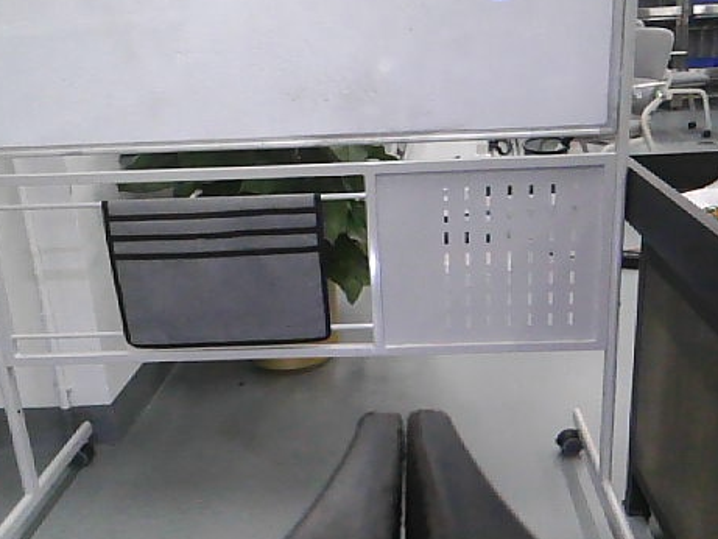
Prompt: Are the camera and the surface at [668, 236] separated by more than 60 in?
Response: No

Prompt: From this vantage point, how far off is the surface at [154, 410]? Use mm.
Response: 2192 mm

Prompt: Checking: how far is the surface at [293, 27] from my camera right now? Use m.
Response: 1.319 m

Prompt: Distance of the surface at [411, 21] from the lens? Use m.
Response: 1.300 m

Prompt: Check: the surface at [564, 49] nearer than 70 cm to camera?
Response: No

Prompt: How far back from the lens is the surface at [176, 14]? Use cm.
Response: 132.8 cm

